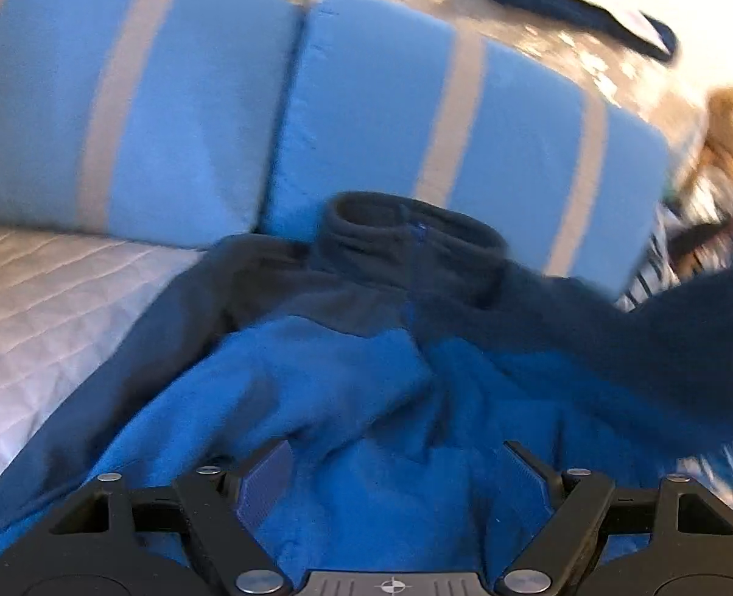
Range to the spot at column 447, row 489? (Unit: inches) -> roughly 11.2 inches
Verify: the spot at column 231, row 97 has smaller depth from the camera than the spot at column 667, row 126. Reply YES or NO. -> YES
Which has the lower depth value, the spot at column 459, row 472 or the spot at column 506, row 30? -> the spot at column 459, row 472
